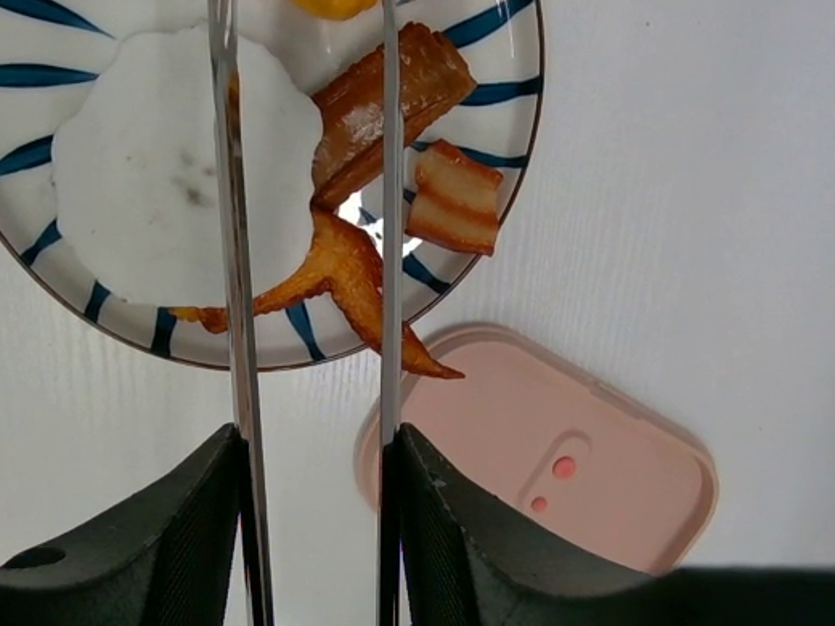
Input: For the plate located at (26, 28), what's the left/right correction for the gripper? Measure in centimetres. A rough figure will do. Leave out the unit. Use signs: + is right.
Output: -9
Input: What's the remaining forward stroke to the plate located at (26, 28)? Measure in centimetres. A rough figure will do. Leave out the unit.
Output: 13
